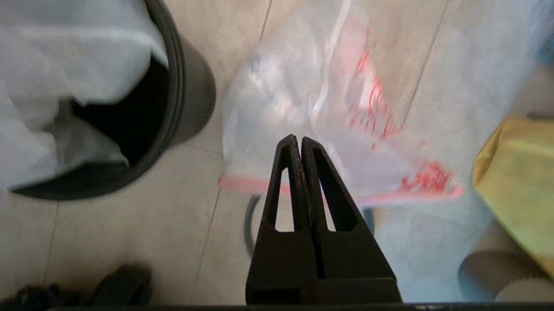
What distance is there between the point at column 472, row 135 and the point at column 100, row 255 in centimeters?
76.6 cm
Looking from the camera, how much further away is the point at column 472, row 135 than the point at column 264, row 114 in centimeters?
6.7 cm
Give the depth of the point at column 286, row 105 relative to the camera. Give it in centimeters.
43.8 cm
